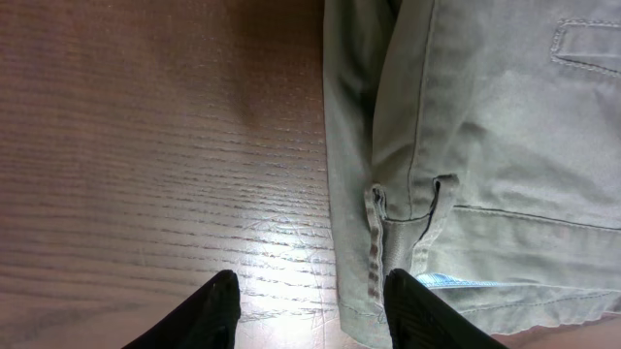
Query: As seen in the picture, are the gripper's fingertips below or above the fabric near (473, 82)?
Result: below
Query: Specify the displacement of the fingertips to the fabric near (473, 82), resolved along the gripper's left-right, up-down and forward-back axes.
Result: 7.1 cm to the right, 4.8 cm up and 7.1 cm forward
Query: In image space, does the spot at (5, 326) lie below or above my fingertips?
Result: below
